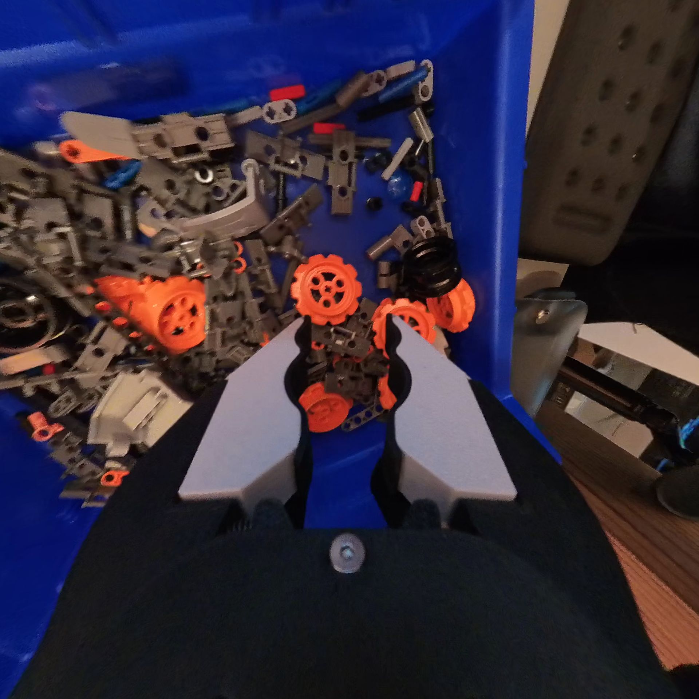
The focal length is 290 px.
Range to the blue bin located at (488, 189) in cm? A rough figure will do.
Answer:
14 centimeters
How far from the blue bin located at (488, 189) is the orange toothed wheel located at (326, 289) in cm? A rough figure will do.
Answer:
10 centimeters
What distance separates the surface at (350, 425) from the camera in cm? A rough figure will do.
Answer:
19 centimeters
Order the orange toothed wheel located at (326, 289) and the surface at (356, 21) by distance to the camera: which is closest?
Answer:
The surface at (356, 21)
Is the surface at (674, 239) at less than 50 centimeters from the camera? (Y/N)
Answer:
Y
